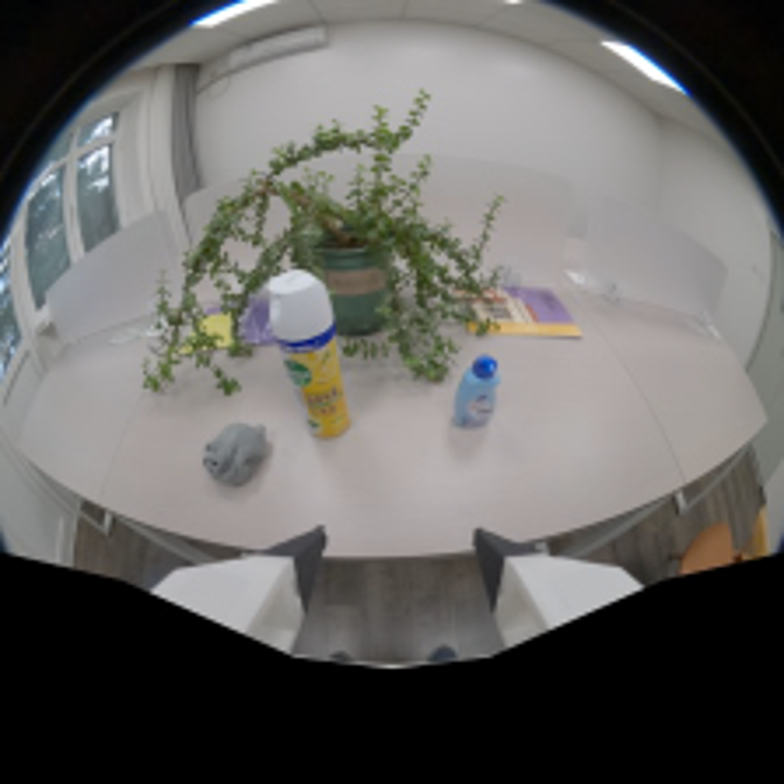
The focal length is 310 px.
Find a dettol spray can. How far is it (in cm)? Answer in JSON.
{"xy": [299, 309], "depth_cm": 25.9}
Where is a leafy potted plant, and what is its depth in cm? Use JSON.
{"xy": [393, 274], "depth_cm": 42.7}
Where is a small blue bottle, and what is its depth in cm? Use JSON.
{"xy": [474, 400], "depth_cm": 36.2}
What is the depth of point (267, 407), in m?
0.437
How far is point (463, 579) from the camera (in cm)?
89.1
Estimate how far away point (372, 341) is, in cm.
53.3
